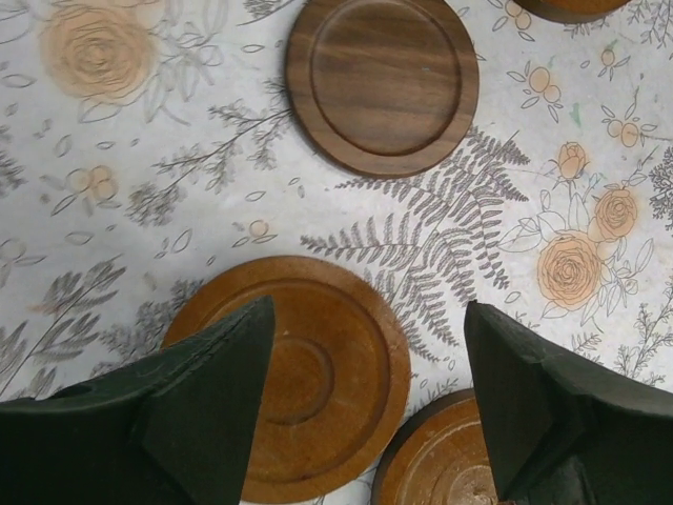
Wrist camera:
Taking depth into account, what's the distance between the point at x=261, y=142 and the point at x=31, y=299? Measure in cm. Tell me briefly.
About 11.1 cm apart.
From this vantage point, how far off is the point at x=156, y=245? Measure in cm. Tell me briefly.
Close to 19.6 cm.
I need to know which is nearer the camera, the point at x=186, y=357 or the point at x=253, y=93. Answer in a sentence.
The point at x=186, y=357 is in front.
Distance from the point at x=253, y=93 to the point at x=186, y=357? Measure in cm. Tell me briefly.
roughly 13.7 cm
